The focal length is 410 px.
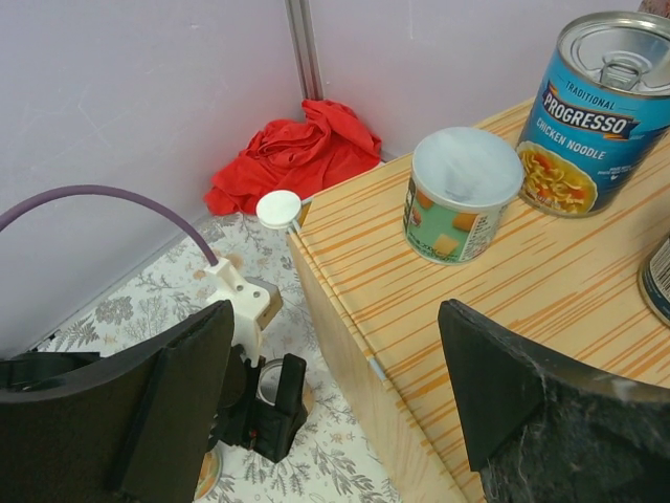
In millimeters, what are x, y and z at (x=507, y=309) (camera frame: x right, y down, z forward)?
(111, 35, 270)

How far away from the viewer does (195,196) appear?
781mm

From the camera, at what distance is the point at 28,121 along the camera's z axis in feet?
1.697

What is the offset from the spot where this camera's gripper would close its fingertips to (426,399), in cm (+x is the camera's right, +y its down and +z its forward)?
(5.2, 6.5, 8.8)

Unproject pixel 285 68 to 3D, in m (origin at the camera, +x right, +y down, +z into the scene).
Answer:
(-0.102, -0.358, 0.778)

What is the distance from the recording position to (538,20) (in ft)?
1.547

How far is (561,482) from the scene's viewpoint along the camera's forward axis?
7.1cm

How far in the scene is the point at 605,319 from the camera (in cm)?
26.4

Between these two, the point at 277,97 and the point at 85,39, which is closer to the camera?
the point at 85,39

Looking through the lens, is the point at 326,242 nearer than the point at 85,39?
Yes

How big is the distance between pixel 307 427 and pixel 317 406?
2.9 centimetres

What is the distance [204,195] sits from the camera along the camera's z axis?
75.1 cm

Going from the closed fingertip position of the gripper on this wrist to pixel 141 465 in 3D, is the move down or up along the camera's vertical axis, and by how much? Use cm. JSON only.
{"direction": "down", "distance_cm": 2.2}

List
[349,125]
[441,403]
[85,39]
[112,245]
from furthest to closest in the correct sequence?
[349,125], [112,245], [85,39], [441,403]

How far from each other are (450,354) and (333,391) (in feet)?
1.440

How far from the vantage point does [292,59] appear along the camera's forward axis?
78.0cm

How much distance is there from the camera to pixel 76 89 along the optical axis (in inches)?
21.21

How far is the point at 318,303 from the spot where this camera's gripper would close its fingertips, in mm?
198

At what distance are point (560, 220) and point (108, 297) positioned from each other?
666mm

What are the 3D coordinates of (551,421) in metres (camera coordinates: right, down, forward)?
(0.038, 0.030, 0.072)

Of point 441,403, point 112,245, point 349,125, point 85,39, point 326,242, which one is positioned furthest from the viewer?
point 349,125

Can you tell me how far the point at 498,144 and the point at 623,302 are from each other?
135 millimetres

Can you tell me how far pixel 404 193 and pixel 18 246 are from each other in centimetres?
58.0

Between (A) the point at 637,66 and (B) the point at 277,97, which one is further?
(B) the point at 277,97

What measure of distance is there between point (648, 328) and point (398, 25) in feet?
1.760

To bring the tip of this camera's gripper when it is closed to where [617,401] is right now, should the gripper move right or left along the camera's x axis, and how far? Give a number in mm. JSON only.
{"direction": "right", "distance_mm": 39}

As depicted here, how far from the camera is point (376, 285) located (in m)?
0.283
